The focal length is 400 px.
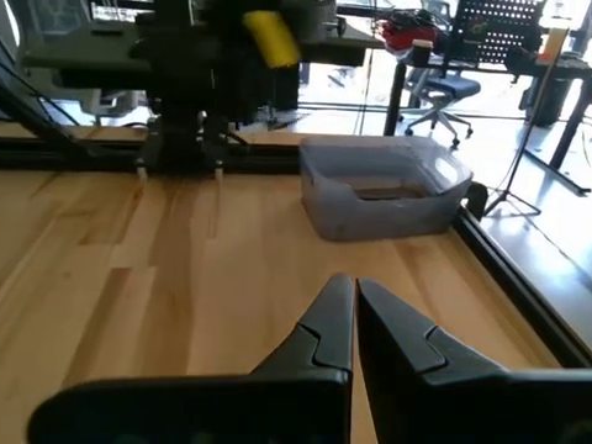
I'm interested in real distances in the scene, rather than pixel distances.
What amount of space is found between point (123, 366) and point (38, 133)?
1.299 ft

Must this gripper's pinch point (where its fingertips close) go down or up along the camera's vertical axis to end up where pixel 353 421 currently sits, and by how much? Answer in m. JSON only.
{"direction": "down", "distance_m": 0.126}

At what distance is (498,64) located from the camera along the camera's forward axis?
2196mm

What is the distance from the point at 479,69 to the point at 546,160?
1.39m

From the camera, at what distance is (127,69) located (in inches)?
34.92

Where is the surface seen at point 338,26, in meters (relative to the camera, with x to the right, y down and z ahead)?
(0.106, -0.484, 0.985)

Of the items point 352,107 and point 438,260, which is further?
point 352,107

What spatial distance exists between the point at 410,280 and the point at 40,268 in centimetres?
37.6

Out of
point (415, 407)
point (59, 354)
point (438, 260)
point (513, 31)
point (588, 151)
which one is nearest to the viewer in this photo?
point (415, 407)

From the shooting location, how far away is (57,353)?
0.33 m

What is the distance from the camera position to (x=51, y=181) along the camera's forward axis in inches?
21.96

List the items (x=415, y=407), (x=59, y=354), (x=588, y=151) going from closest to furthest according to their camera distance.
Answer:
1. (x=415, y=407)
2. (x=59, y=354)
3. (x=588, y=151)

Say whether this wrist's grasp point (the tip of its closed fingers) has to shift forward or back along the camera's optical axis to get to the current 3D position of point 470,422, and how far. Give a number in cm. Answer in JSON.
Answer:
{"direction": "back", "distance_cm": 6.5}

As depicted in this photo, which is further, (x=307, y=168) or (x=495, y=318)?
(x=307, y=168)

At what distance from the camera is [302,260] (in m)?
0.45

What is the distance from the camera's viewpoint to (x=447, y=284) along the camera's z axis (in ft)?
1.40

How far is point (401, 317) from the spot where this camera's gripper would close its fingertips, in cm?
3.1

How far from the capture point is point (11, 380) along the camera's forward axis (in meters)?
0.30

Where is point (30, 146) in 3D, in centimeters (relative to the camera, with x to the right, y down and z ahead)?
(-38.7, -11.1, 61.0)

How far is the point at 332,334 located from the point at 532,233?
2.52 meters

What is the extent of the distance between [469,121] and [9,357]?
12.985 feet

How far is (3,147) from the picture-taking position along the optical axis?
1.988ft

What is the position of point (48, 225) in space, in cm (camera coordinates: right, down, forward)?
(-27.9, 0.4, 47.1)

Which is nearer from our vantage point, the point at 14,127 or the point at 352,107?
the point at 14,127

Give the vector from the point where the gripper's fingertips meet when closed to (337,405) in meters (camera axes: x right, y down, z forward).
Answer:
(-0.015, -0.003, -0.073)

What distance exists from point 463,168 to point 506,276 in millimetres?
164

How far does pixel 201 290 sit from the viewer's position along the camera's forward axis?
39.7 centimetres
